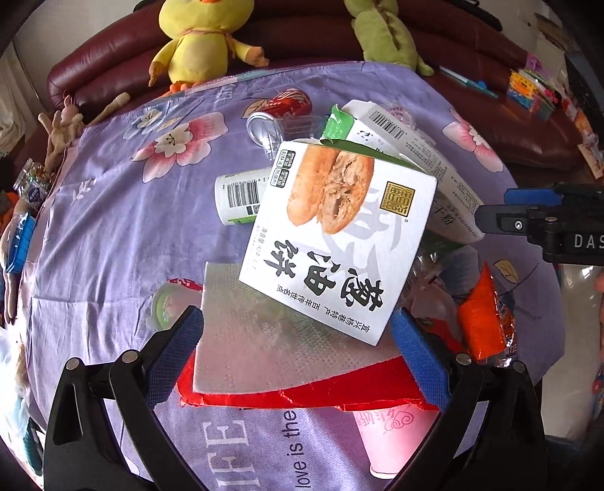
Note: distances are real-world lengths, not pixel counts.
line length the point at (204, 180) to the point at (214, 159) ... 4.2 cm
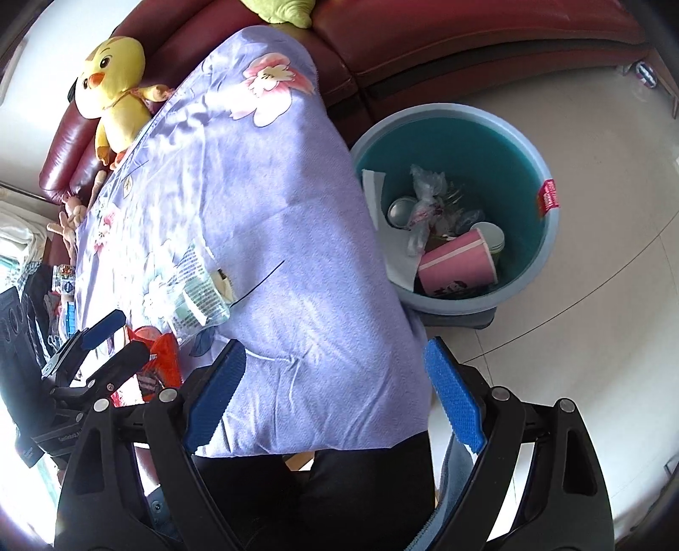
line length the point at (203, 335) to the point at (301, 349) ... 11.2 cm
